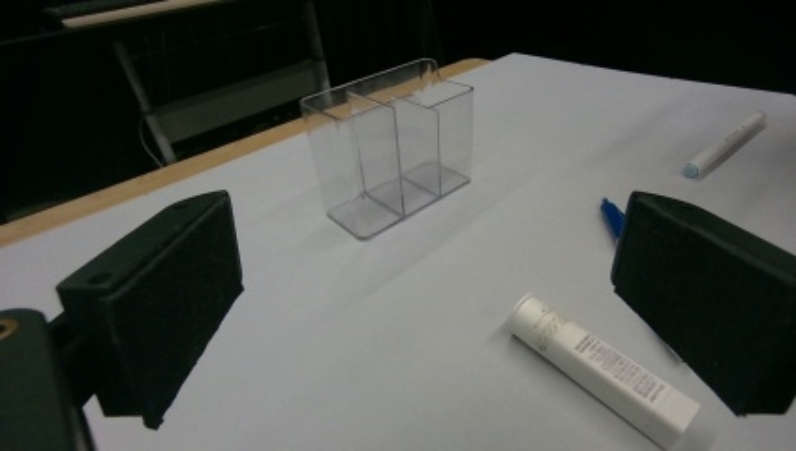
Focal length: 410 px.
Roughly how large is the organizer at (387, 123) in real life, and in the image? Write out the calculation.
Actual span ≈ 13.0 cm
Edge pixels: (317, 173), (471, 123)
Apparent span = √((471 - 317)² + (173 - 123)²) = 162 px
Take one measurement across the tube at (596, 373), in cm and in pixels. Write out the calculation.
Actual span ≈ 2.4 cm
Edge pixels: (586, 390), (613, 349)
Apparent span = √((613 - 586)² + (390 - 349)²) = 49 px
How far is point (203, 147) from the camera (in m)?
1.832
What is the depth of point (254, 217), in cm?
36.8
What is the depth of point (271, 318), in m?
0.267
